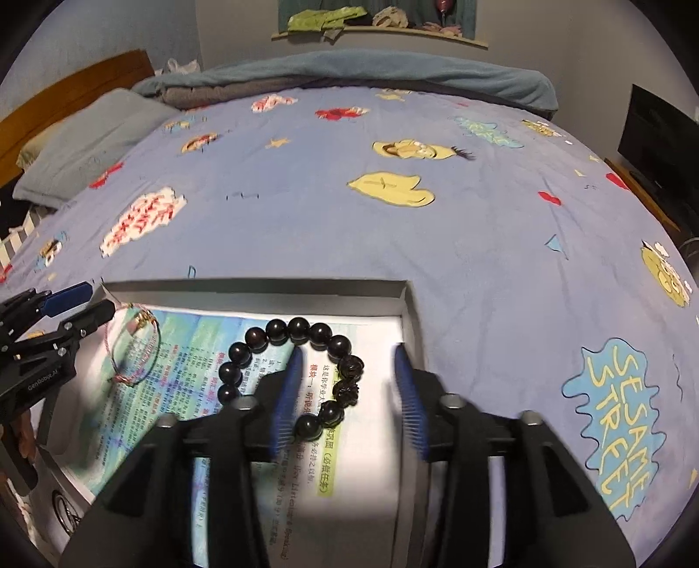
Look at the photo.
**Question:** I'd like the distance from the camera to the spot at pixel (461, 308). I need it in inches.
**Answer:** ~7.0 inches

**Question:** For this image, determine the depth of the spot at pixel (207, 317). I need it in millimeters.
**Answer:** ~189 millimeters

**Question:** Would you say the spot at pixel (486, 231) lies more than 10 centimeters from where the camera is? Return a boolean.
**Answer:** true

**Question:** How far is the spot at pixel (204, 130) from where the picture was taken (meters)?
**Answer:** ~0.560 meters

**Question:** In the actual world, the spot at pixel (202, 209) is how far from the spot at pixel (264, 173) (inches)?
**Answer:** ~4.0 inches

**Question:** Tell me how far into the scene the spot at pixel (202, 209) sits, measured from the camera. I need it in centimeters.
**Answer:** ~30.0 centimeters

